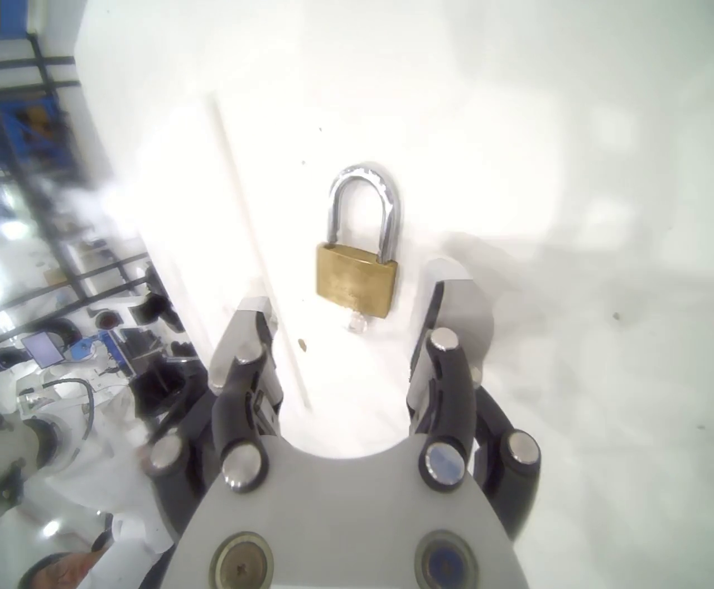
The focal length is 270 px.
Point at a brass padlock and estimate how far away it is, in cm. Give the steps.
Location: (355, 279)
Opposite edges: (348, 307), (373, 169)
Size in pixels = √((373 − 348)² + (307 − 169)²) = 140 px
Real size ≈ 7.3 cm
Depth = focal length × real size ÷ size in pixels = 270 × 7.3 ÷ 140 = 14.1 cm
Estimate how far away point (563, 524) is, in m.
0.136
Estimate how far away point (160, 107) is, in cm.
21.4
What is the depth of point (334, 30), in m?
0.100
